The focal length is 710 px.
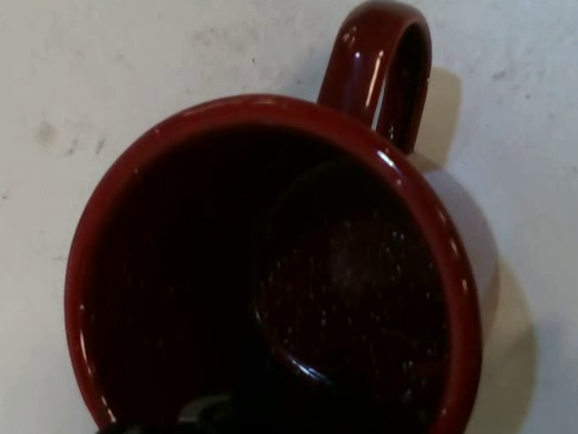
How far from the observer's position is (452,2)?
0.713 ft

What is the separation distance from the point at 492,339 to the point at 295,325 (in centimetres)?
6.5

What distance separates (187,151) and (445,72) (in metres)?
0.094

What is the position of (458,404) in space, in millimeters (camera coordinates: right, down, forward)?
(33, 36, 136)

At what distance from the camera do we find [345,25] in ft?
0.552

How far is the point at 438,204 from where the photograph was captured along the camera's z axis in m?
0.137

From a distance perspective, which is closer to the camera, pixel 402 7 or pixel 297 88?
pixel 402 7

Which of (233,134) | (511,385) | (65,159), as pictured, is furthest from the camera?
(65,159)

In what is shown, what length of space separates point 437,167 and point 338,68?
0.230ft

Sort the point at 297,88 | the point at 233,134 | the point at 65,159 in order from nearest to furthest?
1. the point at 233,134
2. the point at 297,88
3. the point at 65,159

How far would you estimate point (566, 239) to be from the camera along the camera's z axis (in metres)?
0.209

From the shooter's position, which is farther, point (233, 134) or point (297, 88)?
point (297, 88)

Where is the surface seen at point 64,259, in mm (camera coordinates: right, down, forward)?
(-88, 17, 281)

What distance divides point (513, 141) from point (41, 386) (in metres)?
0.205

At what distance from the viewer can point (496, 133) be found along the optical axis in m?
0.215

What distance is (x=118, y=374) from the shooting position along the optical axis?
6.93 inches

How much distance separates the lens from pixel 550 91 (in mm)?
208

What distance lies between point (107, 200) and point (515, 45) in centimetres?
12.7

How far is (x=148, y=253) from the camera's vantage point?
18.7 cm

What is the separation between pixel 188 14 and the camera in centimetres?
25.2

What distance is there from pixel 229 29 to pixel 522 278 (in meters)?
0.127

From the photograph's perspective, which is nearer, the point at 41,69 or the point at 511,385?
the point at 511,385

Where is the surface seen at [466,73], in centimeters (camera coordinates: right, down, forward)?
(5.4, -4.3, 21.7)
